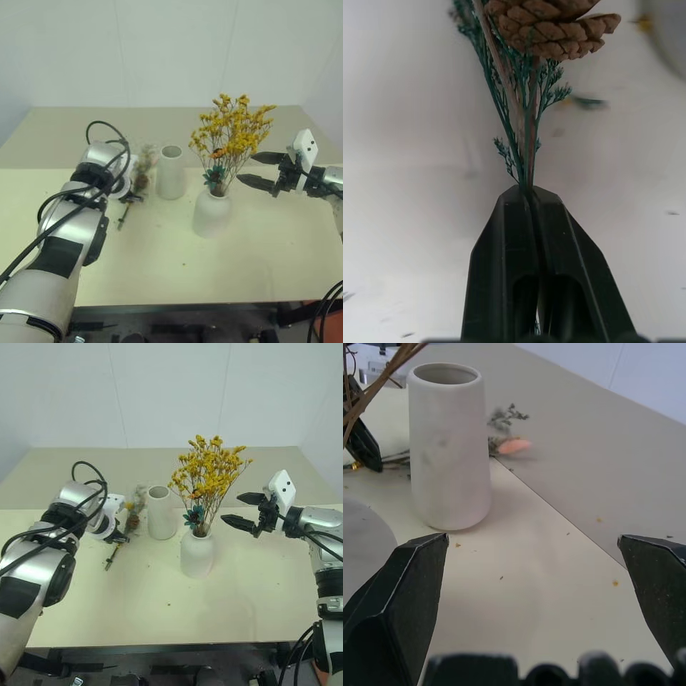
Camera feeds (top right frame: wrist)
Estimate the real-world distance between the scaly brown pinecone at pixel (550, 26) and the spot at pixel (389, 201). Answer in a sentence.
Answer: As the crow flies, the scaly brown pinecone at pixel (550, 26) to the spot at pixel (389, 201) is 3.4 in.
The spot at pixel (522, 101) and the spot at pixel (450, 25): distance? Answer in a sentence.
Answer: distance from the spot at pixel (522, 101) to the spot at pixel (450, 25) is roughly 1.6 in
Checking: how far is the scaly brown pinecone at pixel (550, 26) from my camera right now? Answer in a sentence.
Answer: The distance from the camera to the scaly brown pinecone at pixel (550, 26) is 3.2 in.
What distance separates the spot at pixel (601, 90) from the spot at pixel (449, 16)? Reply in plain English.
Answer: Straight-line distance, the spot at pixel (601, 90) to the spot at pixel (449, 16): 2.5 in.
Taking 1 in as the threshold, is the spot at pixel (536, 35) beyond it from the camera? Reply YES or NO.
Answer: YES
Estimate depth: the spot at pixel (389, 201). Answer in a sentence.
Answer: From where the picture was taken, the spot at pixel (389, 201) is about 4.3 in away.
